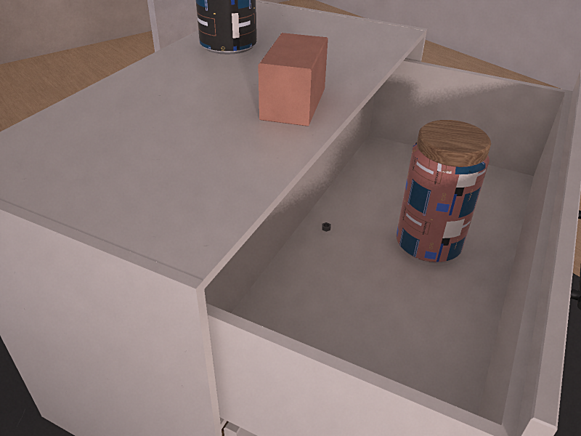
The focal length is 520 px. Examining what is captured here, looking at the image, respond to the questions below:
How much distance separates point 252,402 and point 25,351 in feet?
0.826

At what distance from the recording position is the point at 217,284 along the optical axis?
0.444 m

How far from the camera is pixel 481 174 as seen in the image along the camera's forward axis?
0.484 m

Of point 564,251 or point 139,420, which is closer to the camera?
point 564,251

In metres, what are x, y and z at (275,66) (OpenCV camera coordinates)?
(-0.012, -0.125, 0.426)

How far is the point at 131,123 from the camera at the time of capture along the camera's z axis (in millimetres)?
451

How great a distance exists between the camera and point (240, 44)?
22.63 inches

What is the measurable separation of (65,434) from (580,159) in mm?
586

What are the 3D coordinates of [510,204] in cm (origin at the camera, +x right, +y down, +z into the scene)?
(26.9, -1.6, 63.3)

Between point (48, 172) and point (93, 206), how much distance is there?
6.1cm

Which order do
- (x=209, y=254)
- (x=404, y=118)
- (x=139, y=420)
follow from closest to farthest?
(x=209, y=254), (x=139, y=420), (x=404, y=118)

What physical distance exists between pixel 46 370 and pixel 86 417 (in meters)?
0.066

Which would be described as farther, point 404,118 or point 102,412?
point 404,118

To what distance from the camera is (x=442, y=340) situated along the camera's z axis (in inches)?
18.45

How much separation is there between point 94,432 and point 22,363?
0.330ft

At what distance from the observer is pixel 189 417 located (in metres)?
0.403

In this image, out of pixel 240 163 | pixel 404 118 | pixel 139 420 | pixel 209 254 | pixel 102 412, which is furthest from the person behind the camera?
pixel 404 118

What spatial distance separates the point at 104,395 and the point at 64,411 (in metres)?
0.113

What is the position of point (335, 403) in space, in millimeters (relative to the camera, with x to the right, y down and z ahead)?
(28, 116, 323)

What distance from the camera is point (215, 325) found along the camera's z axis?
1.103 feet

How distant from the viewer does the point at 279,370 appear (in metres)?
0.331

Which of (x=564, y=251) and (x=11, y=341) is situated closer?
(x=564, y=251)

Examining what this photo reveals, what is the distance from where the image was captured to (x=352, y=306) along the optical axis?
0.499 metres
